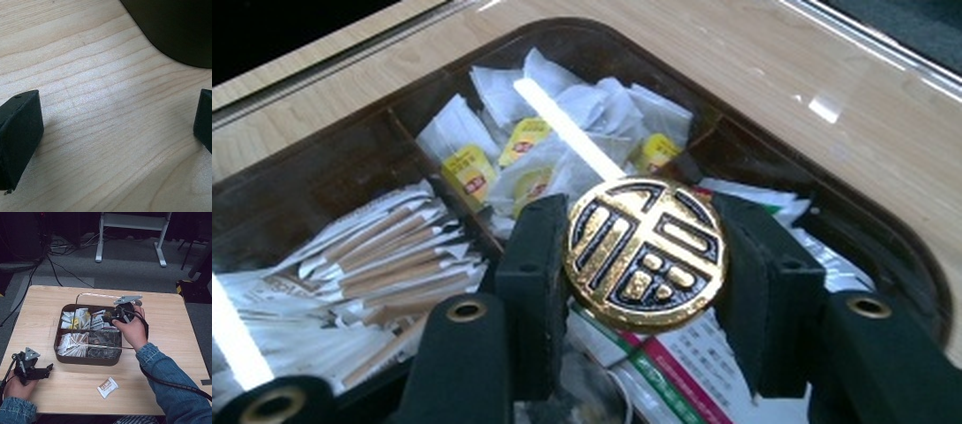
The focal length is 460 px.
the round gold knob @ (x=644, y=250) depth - 9.1cm
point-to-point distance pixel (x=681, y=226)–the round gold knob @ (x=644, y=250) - 0.9cm
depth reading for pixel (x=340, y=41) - 38.5cm
